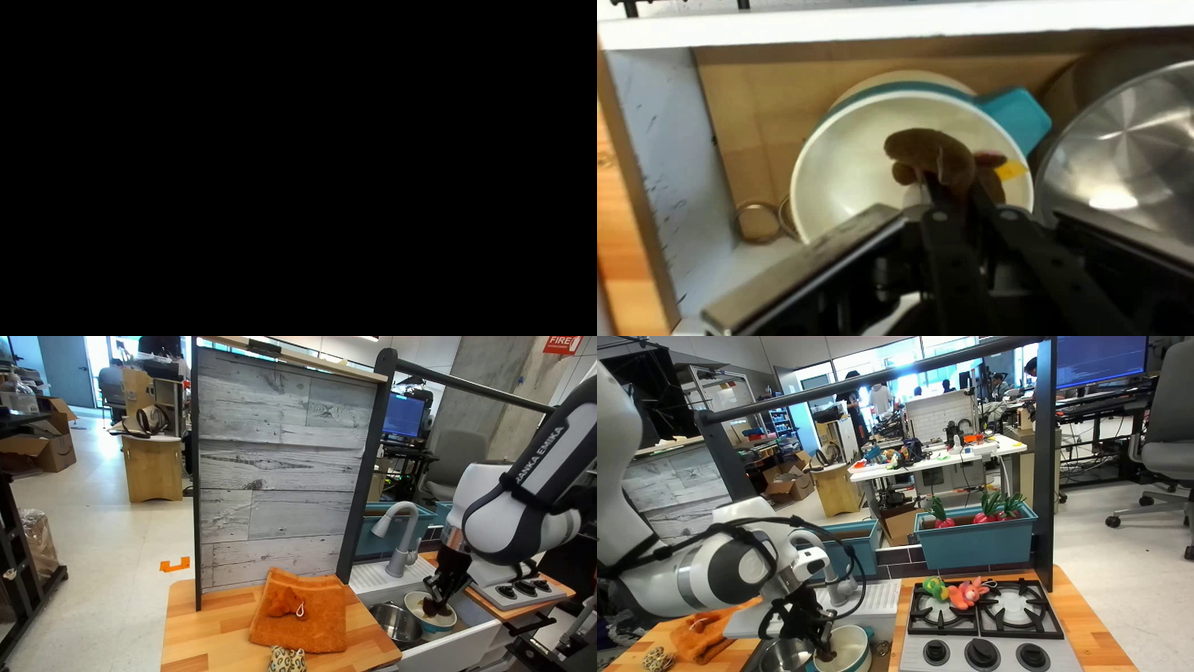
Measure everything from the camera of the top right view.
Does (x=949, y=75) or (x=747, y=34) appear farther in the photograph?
(x=949, y=75)

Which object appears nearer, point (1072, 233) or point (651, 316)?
point (1072, 233)

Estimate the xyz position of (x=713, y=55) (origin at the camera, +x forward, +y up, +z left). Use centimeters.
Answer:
(24.6, 6.7, 10.9)

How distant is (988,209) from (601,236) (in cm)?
18.4

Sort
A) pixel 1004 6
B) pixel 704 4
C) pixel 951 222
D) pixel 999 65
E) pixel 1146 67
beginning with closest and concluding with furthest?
pixel 951 222
pixel 1004 6
pixel 1146 67
pixel 999 65
pixel 704 4

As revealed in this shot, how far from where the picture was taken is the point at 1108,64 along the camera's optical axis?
0.215m

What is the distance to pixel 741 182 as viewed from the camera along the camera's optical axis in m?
0.287

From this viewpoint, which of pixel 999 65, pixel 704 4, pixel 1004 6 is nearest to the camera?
pixel 1004 6

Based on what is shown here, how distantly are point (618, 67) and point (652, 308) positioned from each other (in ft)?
0.399

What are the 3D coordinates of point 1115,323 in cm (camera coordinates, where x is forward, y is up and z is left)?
(7.8, -2.9, -4.0)

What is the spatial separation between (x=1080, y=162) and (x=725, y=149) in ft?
0.733

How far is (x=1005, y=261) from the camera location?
113 mm

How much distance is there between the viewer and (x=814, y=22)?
16.8 centimetres

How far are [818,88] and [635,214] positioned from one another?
0.119m

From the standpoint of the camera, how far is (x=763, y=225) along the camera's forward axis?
0.977ft

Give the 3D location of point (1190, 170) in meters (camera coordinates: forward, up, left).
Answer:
(0.242, -0.001, -0.169)

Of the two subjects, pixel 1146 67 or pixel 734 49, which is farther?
pixel 734 49

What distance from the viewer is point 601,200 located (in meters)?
0.192

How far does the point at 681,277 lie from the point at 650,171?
64mm

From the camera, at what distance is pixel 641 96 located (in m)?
0.201

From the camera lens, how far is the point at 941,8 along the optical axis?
0.539ft

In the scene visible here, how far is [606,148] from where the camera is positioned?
182 millimetres
